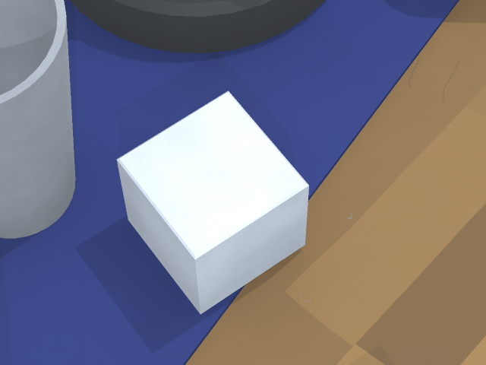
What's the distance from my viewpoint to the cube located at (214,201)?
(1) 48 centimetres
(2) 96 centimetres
(1)
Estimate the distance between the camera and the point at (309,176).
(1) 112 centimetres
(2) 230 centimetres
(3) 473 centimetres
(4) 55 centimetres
(4)
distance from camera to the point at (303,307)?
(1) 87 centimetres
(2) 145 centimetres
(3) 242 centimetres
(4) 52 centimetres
(4)
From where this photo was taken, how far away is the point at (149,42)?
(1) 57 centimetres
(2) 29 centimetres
(1)
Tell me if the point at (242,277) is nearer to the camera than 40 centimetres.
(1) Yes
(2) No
(2)
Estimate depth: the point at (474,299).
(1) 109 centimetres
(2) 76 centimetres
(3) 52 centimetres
(3)
